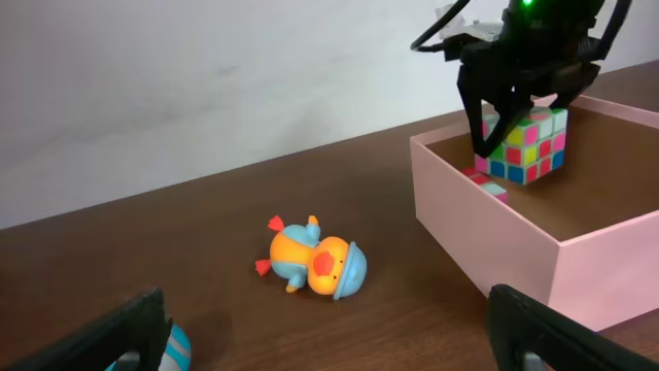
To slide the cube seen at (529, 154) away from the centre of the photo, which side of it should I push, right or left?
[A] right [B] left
B
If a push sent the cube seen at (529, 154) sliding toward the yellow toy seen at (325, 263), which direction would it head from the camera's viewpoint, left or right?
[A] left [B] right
A
